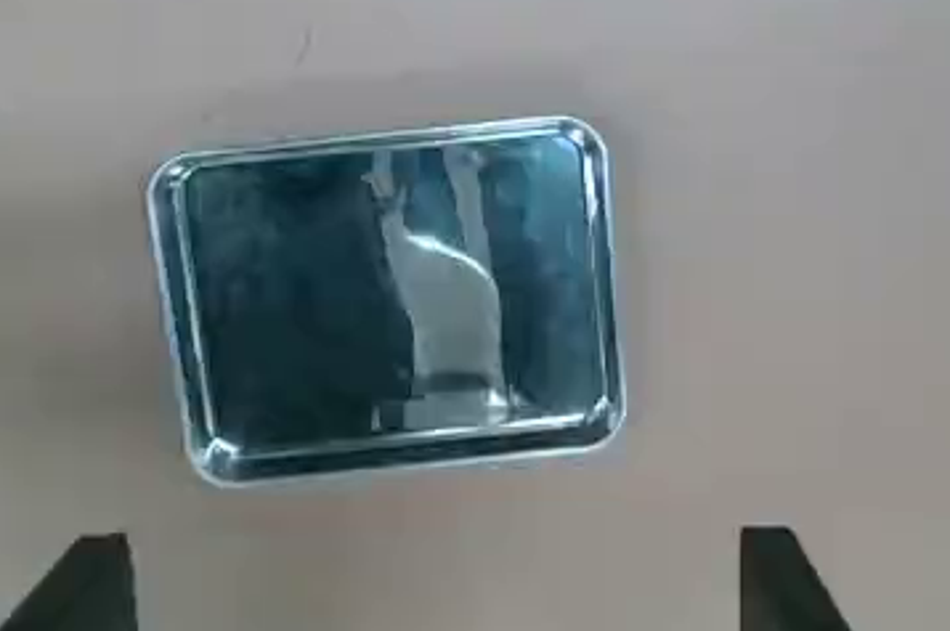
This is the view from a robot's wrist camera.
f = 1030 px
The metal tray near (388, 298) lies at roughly 61.5 cm from the camera.
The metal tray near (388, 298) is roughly 26.8 cm across.
